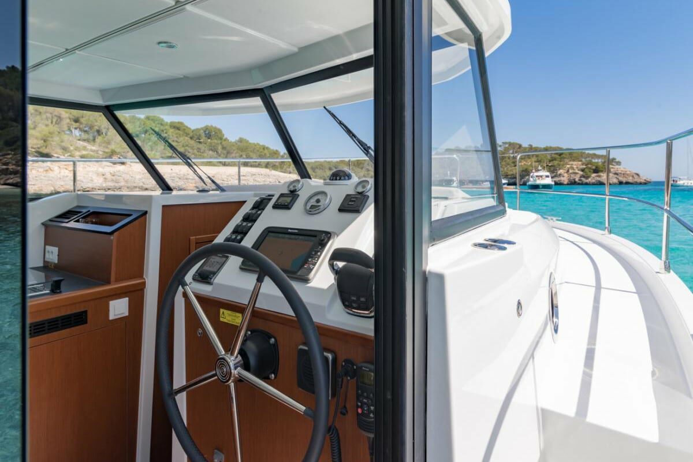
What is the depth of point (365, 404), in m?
0.89
